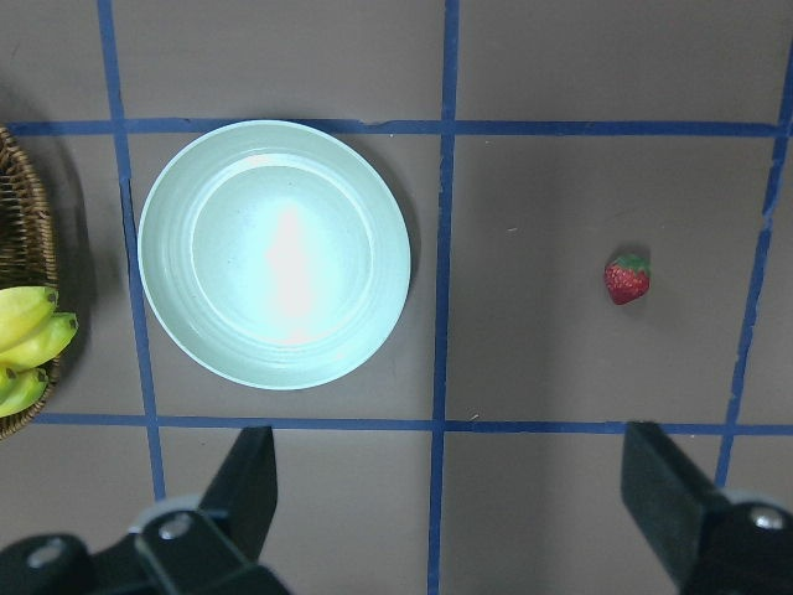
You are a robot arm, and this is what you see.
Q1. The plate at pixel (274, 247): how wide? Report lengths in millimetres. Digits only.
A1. 195

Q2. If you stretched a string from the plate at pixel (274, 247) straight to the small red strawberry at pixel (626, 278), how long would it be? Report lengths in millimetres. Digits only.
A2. 259

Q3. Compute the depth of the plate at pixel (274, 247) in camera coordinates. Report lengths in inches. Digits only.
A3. 17.1

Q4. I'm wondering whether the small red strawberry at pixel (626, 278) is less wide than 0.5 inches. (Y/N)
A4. N

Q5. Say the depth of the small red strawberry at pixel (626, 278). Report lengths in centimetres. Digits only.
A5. 41.9

